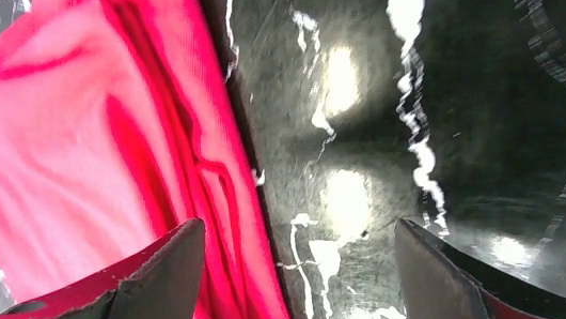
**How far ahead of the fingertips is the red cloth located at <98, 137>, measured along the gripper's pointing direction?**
It's 0.044 m.

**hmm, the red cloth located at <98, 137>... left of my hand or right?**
Left.

